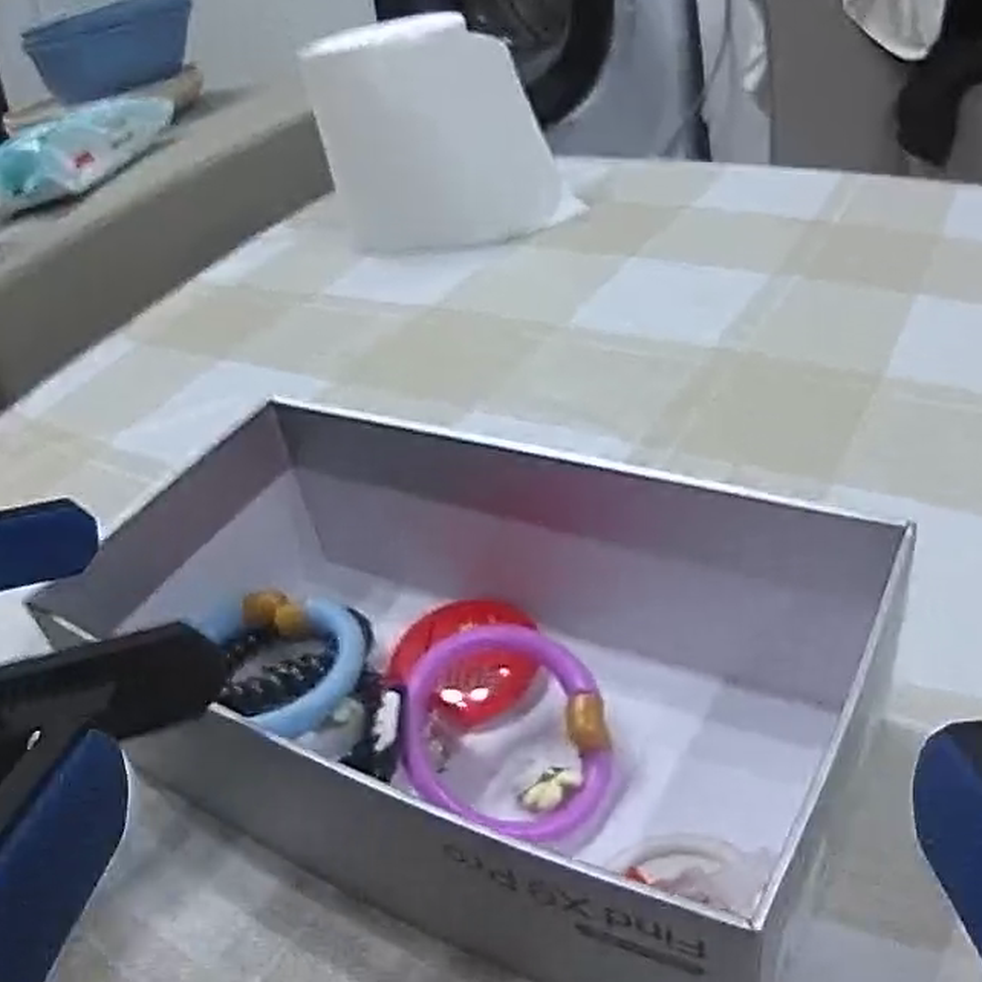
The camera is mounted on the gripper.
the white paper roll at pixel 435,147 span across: 117 millimeters
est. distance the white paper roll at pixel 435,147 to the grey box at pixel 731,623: 348 millimeters
